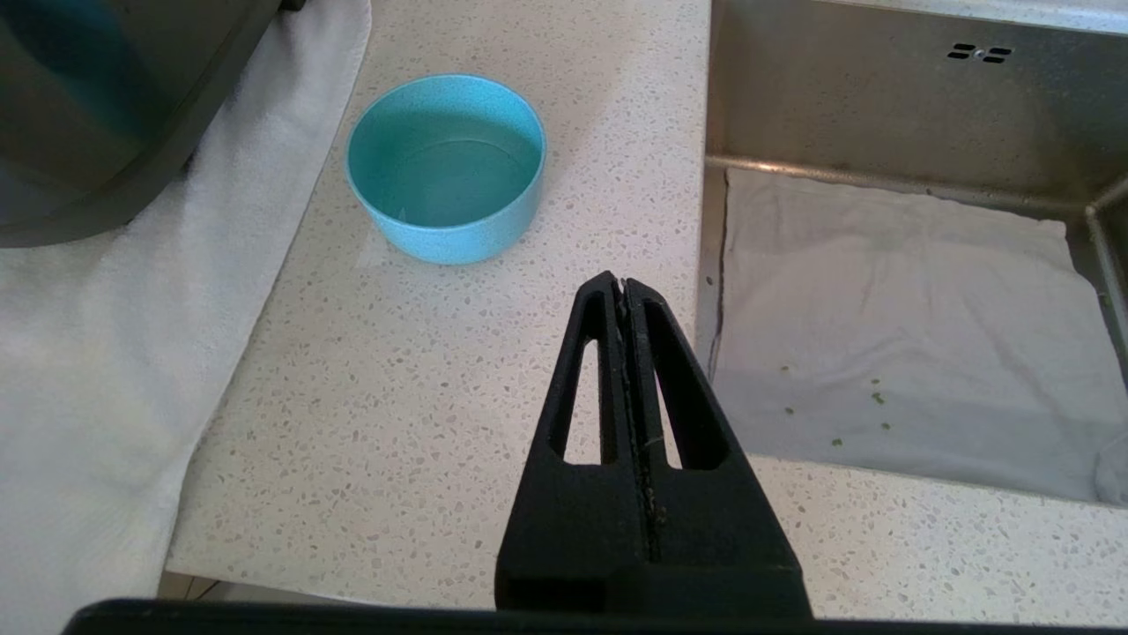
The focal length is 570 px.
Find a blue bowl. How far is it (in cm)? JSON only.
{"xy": [444, 153], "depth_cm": 35.3}
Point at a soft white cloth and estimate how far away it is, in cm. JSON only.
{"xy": [130, 305], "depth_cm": 32.3}
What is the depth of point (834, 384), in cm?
51.4
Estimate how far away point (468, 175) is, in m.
0.353
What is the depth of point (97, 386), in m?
0.306
